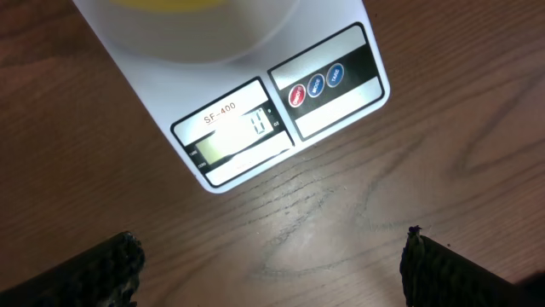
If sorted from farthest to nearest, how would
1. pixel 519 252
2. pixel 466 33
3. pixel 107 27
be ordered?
pixel 519 252, pixel 466 33, pixel 107 27

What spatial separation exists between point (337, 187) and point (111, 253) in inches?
7.02

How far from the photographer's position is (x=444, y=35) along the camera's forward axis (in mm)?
204

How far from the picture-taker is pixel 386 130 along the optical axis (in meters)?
0.220

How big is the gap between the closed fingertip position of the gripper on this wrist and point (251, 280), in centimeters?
17.0

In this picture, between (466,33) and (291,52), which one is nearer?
(291,52)

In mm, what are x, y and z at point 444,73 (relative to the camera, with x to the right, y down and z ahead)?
(132, -62, 212)

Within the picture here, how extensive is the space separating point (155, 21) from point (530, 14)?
0.875 feet

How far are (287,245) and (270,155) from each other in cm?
8.8

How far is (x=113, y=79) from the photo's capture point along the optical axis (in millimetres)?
188

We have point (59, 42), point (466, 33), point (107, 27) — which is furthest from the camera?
point (466, 33)

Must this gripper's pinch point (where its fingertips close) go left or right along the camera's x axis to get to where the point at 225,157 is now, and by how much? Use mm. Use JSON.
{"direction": "left", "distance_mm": 33}

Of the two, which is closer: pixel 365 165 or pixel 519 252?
pixel 365 165

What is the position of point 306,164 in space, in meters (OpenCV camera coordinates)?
(0.025, 0.008, 0.220)

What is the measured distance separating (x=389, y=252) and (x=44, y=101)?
299 millimetres

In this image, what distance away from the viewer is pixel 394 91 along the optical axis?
0.212 m

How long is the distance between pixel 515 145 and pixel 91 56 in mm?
339

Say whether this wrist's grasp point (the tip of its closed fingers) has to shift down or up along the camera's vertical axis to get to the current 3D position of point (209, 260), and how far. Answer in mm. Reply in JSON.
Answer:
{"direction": "down", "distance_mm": 57}

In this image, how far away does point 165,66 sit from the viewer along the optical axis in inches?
6.55

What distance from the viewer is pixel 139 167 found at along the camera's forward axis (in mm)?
206

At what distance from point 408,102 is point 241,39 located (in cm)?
13.7

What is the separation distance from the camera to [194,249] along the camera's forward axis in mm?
230

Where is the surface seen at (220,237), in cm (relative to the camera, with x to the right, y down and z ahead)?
(-4.4, 6.9, 23.0)

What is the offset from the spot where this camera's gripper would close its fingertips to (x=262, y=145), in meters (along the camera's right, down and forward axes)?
(-0.007, -0.040, 0.099)

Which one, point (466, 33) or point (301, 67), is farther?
point (466, 33)

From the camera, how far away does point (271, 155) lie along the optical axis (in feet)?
0.651

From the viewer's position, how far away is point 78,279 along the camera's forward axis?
69 millimetres
